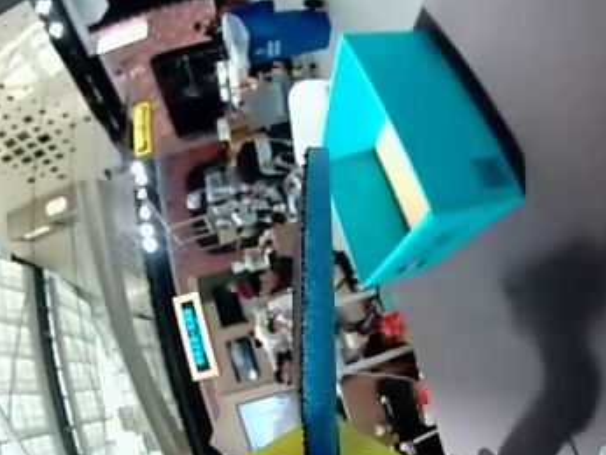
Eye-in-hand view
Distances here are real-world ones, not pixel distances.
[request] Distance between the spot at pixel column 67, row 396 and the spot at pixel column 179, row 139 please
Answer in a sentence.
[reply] My estimate is 5.0 m.
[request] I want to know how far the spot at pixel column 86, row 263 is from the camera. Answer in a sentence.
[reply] That's 5.9 m.
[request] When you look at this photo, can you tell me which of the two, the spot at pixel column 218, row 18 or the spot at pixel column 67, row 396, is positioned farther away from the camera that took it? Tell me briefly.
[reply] Probably the spot at pixel column 218, row 18.
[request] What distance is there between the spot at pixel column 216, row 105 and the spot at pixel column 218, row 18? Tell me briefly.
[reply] Somewhere around 1.7 m.
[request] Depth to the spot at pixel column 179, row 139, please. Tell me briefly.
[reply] 6.6 m from the camera.
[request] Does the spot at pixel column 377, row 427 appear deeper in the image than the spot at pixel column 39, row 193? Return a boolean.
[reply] false
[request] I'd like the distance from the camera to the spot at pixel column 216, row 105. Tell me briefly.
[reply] About 6.3 m from the camera.
